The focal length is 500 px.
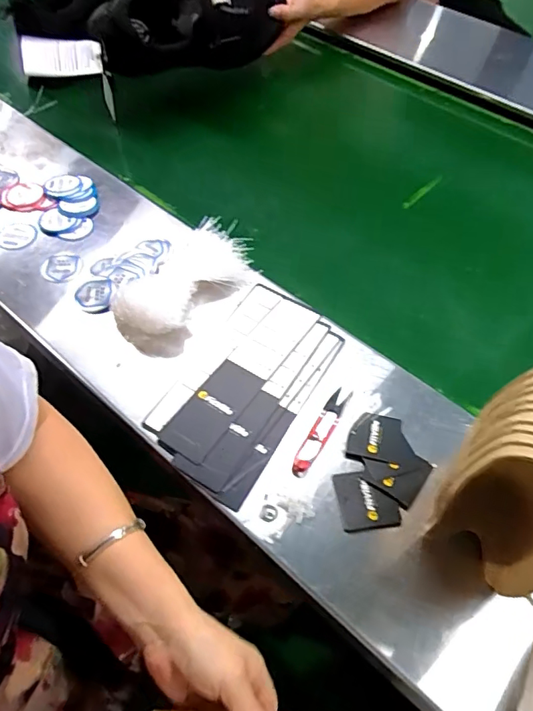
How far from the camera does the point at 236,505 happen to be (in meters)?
0.440

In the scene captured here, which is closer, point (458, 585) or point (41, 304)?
point (458, 585)

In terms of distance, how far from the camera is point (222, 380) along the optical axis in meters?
0.508

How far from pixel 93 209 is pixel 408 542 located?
543mm

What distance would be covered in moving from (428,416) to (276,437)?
0.507 feet

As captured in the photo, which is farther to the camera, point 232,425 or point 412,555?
point 232,425

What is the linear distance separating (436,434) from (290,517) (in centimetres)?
16.6

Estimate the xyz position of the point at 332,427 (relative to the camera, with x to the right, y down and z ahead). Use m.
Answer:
(0.064, 0.070, 0.487)

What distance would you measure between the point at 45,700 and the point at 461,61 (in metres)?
1.296

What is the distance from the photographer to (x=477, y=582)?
42.0 centimetres

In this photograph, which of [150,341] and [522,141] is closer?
[150,341]

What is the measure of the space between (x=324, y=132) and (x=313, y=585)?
0.778m

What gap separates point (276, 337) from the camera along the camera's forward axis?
1.771 ft

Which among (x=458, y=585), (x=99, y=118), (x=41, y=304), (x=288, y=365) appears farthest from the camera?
(x=99, y=118)

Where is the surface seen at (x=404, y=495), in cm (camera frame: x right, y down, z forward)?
(12.4, 12.5, 44.9)

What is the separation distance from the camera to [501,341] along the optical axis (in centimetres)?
60.3

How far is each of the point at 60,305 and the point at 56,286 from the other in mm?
31

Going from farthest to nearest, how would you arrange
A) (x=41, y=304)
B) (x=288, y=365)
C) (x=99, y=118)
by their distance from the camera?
(x=99, y=118) > (x=41, y=304) > (x=288, y=365)

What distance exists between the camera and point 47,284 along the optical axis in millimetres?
582

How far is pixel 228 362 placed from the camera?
1.711ft

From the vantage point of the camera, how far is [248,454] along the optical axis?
466 mm

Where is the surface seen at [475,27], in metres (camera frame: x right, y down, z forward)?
(0.422, -0.662, 1.012)

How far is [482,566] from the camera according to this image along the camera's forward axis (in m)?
0.425
